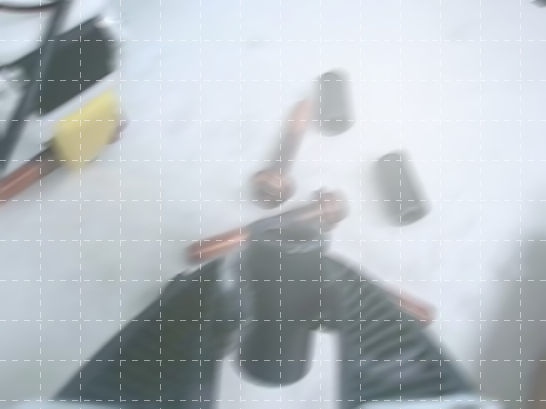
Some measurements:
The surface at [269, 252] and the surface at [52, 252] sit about 0.14 m from each other.
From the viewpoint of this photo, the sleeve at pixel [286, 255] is 0.12 m away.
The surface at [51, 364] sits 0.20 m from the camera.
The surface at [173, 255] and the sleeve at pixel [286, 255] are 0.12 m apart.
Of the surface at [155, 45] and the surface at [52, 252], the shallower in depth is the surface at [52, 252].
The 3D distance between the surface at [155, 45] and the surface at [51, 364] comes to 0.19 m.
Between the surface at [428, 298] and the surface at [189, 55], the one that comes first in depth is the surface at [428, 298].
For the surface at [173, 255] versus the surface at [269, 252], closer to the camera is the surface at [269, 252].
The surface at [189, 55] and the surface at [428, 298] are 0.20 m apart.
